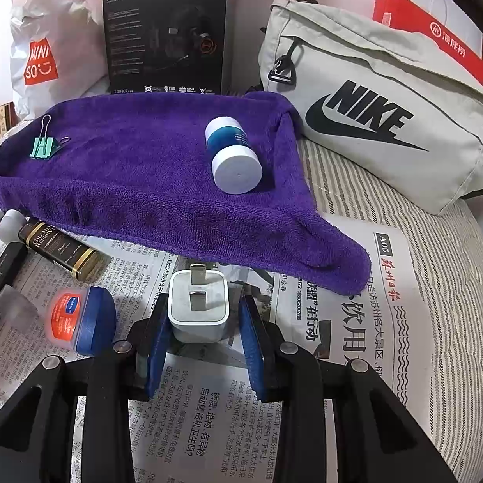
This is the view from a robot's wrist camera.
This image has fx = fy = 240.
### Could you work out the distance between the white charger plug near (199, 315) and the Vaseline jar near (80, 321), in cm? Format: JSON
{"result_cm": 5.7}

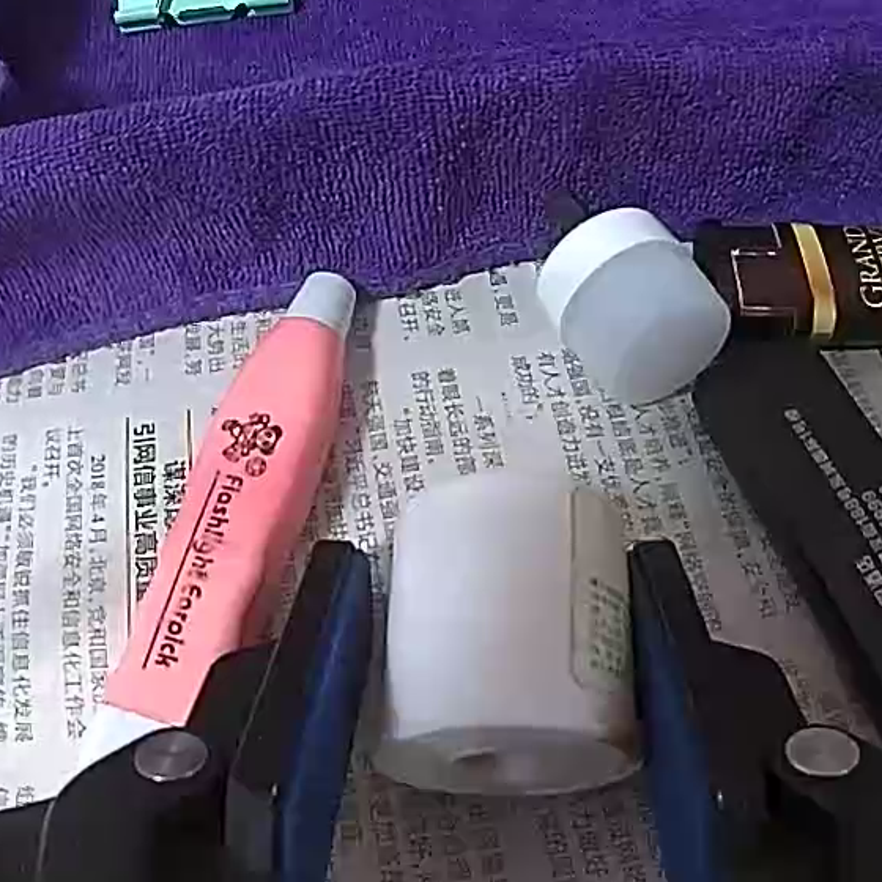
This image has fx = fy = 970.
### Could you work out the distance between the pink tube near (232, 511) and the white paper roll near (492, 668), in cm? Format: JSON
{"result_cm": 4.6}

